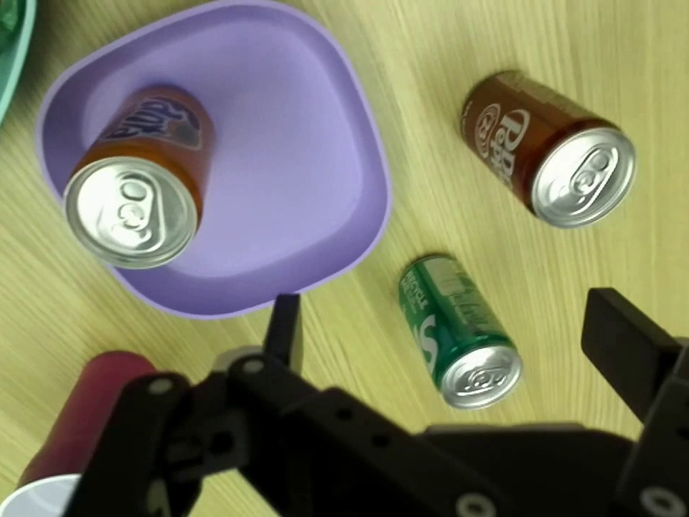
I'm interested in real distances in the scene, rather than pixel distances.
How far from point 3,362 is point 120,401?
1.178 feet

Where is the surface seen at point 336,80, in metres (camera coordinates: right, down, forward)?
(-0.004, -0.105, 0.306)

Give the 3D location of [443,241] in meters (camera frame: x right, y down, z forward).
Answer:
(0.075, -0.013, 0.393)

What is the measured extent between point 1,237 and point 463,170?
12.10 inches

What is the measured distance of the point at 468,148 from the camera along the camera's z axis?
13.95 inches

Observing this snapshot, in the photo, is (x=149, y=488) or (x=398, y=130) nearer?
(x=149, y=488)

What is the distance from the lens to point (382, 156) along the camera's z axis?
0.31 metres

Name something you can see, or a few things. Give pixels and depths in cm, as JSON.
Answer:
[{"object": "orange Fanta can", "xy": [167, 143], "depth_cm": 23.0}, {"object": "green can", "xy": [454, 323], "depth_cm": 33.0}, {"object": "brown-red Dr Pepper can", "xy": [531, 137], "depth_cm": 26.1}, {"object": "purple plate", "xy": [289, 158], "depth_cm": 33.5}]

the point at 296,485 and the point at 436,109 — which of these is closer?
the point at 296,485

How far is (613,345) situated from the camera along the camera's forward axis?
143 millimetres

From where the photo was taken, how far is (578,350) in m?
0.48

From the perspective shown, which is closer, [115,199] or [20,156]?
[115,199]

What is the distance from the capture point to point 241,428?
10.6 centimetres

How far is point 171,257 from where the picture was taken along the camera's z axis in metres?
0.24

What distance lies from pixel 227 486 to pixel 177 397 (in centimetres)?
46.2

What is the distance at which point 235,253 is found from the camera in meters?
0.37

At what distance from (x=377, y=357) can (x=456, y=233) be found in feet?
0.43

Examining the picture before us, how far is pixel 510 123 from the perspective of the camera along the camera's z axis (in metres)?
0.28
